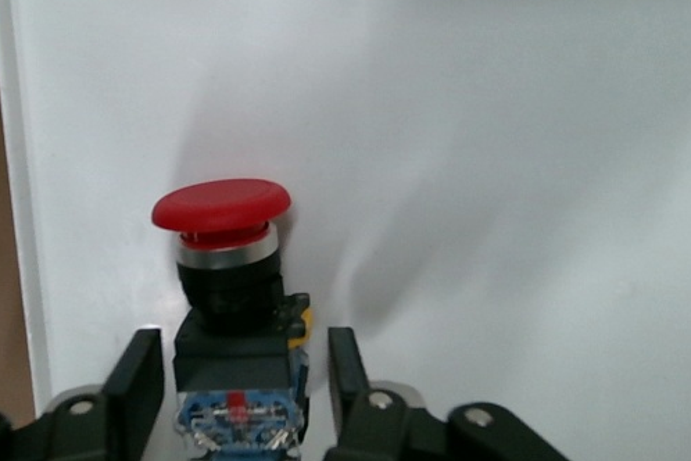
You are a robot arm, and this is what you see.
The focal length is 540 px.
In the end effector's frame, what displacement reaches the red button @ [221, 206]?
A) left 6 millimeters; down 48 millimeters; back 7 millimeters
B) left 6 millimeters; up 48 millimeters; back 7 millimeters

B)

